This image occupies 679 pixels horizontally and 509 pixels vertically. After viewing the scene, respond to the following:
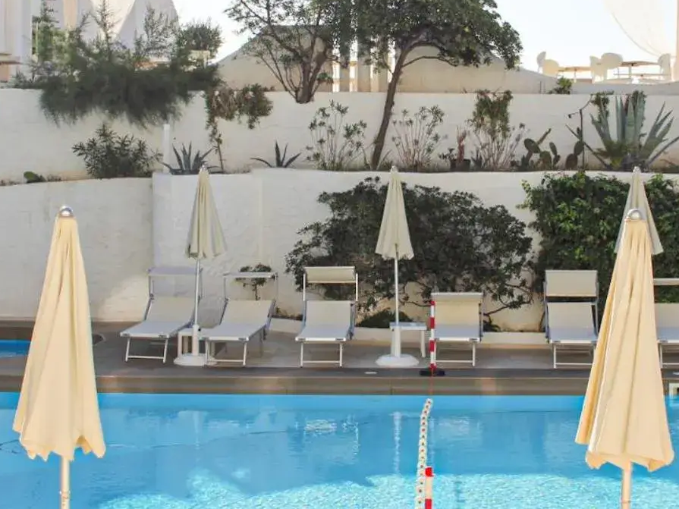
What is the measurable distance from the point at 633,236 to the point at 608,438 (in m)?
0.99

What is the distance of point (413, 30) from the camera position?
17564 millimetres

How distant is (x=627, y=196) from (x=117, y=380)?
6.70 m

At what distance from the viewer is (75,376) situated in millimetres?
6568

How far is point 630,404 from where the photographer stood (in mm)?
5734

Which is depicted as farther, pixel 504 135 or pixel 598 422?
pixel 504 135

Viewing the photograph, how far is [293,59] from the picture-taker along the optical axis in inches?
722

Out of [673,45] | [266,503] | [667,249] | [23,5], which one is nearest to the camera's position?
[266,503]

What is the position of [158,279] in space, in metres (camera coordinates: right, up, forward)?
(-2.51, -0.34, 16.62)

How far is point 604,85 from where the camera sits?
18874 mm

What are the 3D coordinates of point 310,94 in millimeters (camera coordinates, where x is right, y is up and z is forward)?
(-444, 2474, 18154)

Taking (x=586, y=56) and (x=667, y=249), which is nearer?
(x=667, y=249)

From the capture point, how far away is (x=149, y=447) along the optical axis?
1186 centimetres

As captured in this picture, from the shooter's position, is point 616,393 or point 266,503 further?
point 266,503

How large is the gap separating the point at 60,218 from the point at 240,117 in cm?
1126

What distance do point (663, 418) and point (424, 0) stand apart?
12.2m

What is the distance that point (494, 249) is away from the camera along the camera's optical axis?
15354 mm

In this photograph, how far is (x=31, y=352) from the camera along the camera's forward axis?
6545 millimetres

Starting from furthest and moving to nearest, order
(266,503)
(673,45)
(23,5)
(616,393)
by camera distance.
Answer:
1. (23,5)
2. (673,45)
3. (266,503)
4. (616,393)

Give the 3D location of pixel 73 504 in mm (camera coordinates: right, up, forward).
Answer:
(-2236, -2089, 10180)

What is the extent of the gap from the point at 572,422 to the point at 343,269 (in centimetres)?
361

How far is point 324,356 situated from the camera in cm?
1439

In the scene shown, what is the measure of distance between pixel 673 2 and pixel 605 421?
56.0ft
